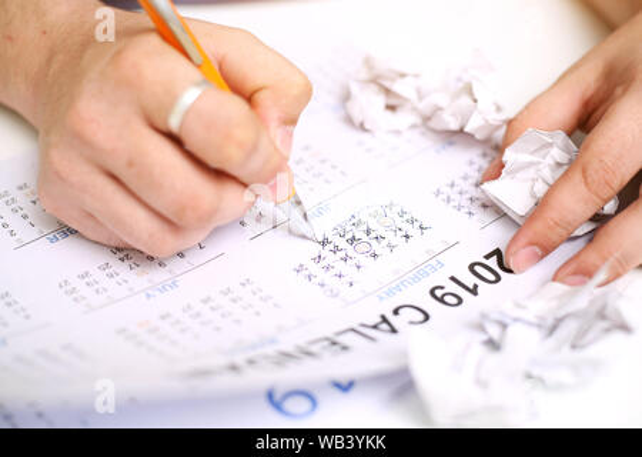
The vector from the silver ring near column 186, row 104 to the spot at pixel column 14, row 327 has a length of 10.2 centimetres.
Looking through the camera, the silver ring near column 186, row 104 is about 31.0 centimetres away.
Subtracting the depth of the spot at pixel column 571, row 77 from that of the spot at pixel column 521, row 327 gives -8.9 centimetres.
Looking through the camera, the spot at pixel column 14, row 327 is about 33.0 centimetres away.
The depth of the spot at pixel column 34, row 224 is 37.4 centimetres.
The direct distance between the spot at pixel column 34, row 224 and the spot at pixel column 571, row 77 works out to 24.0 centimetres.
